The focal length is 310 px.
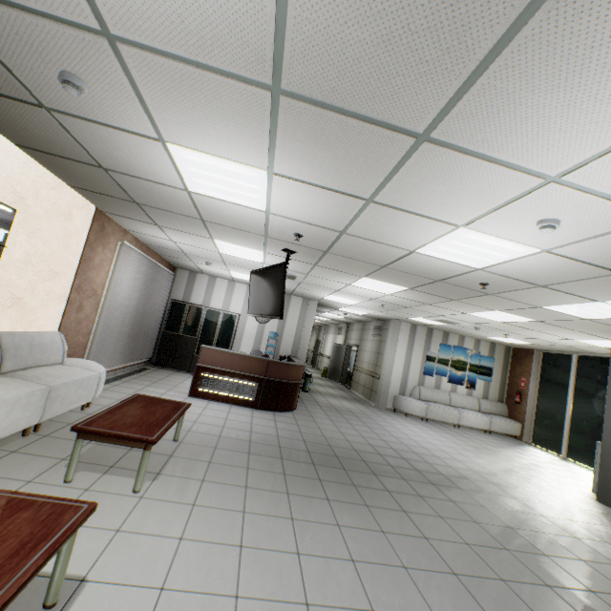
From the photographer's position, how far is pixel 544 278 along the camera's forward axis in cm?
406

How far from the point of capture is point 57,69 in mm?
2146

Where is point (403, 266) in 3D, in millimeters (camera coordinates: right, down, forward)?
(1565, -618, 4887)

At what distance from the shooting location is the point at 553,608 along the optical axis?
105 inches

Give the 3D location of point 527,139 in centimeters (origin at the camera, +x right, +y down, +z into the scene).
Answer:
(136, -101, 187)

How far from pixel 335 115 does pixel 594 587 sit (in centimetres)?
506

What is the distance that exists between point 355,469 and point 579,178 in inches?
180

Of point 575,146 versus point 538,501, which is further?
point 538,501

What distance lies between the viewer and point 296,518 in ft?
10.4

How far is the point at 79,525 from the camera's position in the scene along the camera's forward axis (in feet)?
5.70

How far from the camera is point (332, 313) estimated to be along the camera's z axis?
13977 mm

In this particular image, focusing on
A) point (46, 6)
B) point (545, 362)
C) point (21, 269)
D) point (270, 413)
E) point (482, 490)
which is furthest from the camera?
point (545, 362)

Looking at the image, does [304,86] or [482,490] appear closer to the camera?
[304,86]

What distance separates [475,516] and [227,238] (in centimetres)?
563

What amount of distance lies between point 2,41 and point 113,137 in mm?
923

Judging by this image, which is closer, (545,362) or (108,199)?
(108,199)

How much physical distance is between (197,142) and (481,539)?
5.19 m

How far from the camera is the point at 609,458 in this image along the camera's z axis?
19.2 ft

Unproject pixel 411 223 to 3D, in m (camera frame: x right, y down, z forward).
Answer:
(1.16, -0.89, 3.33)

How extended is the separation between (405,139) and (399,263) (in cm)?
284

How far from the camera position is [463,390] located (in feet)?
38.0

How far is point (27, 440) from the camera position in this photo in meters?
3.55

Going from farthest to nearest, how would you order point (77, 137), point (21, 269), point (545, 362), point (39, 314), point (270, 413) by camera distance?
1. point (545, 362)
2. point (270, 413)
3. point (39, 314)
4. point (21, 269)
5. point (77, 137)
